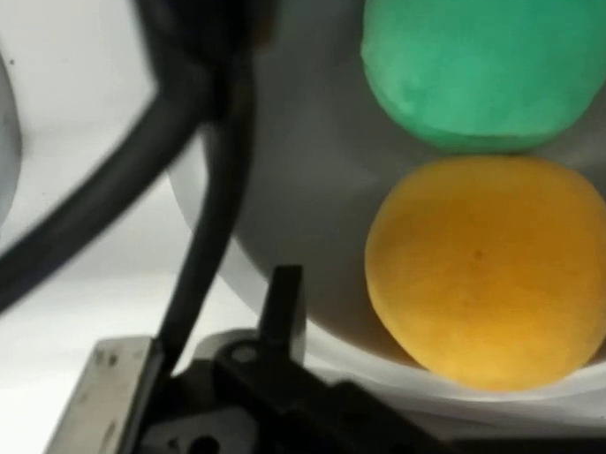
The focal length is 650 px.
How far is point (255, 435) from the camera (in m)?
0.11
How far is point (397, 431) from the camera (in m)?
0.09
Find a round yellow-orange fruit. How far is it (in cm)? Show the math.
Pixel: (491, 253)
Endpoints: (492, 156), (492, 389)
Apparent size = 389 - 156 = 233 px
Physical size ~ 5.6 cm
Distance = focal length * physical size / apparent size = 650 * 5.6 / 233 = 15.6 cm
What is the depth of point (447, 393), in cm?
18.8
